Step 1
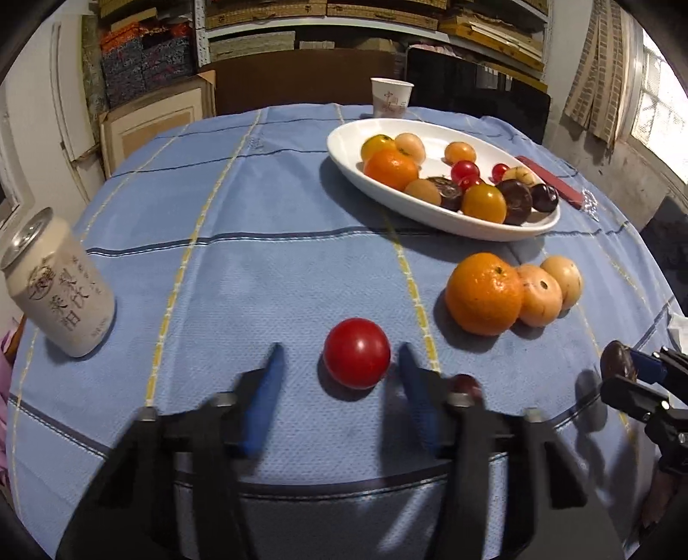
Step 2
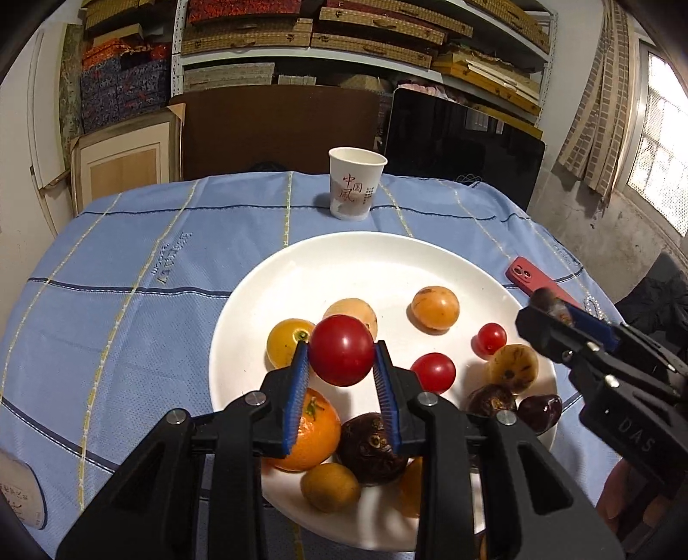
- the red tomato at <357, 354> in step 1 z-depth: 10.5 centimetres.
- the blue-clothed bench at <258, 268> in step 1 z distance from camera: 17.0 centimetres.
